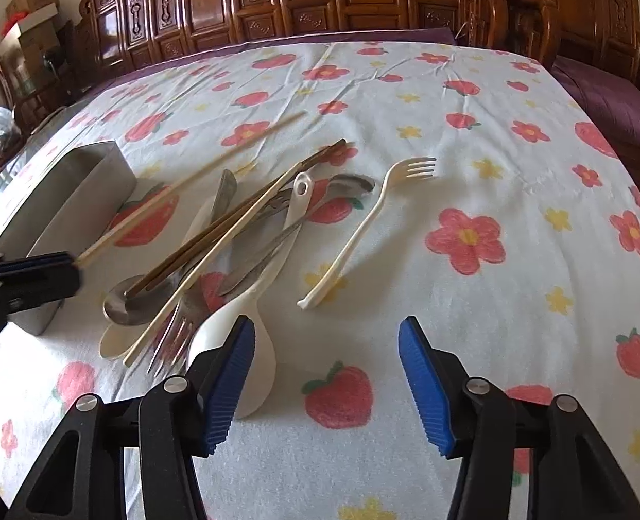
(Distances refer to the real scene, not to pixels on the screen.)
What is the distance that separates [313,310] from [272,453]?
84mm

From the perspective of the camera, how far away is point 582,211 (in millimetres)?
192

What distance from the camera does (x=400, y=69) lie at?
1.255 ft

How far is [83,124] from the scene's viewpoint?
51.6 cm

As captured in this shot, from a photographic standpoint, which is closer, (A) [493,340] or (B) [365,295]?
(A) [493,340]

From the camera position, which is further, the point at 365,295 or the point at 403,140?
the point at 403,140

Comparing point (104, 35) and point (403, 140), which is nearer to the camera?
point (403, 140)

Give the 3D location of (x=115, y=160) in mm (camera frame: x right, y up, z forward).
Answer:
(-204, 96, 256)

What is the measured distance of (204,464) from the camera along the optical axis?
0.436ft

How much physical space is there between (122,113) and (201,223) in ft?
1.480

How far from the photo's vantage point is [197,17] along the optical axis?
3.353 ft

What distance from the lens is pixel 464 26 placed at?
28.91 inches

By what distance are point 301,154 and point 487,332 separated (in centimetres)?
21.3

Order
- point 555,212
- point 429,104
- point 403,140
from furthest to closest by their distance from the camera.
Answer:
1. point 429,104
2. point 403,140
3. point 555,212

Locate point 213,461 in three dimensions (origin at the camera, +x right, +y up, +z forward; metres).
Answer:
(-0.056, -0.105, 0.134)

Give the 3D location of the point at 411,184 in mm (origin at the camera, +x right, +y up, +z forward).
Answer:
(70, 58, 233)

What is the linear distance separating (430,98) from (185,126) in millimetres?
309

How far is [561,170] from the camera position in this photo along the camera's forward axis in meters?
0.223

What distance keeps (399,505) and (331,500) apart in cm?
3.2

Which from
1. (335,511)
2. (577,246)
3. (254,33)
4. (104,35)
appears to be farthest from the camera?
(104,35)

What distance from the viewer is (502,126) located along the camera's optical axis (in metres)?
0.271

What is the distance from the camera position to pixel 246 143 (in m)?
0.303

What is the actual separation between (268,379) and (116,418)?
0.296 ft
